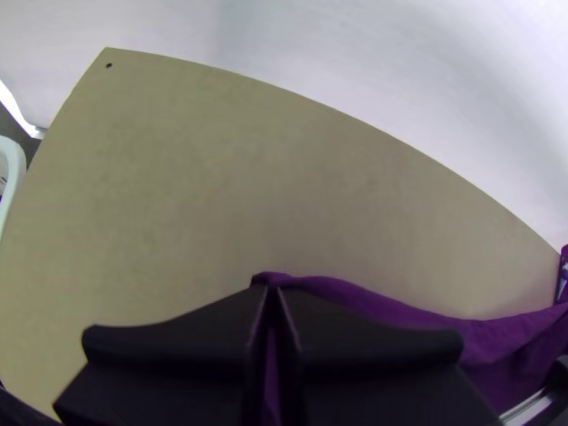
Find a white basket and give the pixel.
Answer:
(18,162)

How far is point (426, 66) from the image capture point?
22.9cm

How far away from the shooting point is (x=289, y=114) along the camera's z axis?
24.1 centimetres

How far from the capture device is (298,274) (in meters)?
0.205

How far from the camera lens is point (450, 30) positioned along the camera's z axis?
0.178 meters

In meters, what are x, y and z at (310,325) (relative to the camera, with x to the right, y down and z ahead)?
(0.006, 0.025, 0.057)

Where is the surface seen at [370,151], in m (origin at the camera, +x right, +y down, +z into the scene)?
(0.086, -0.061, 0.258)

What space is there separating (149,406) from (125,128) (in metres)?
0.223

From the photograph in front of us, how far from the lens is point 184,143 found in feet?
0.674

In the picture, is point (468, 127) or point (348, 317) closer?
point (348, 317)

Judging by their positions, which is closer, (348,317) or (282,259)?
(348,317)

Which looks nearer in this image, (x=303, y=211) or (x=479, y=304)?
(x=303, y=211)

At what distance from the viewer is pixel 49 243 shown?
15.3 cm

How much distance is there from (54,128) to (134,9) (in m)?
0.157

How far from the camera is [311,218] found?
22.0 centimetres

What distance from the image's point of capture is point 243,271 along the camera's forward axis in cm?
19.4

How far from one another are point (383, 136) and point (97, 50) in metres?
0.380

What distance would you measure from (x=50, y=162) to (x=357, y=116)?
34.0cm
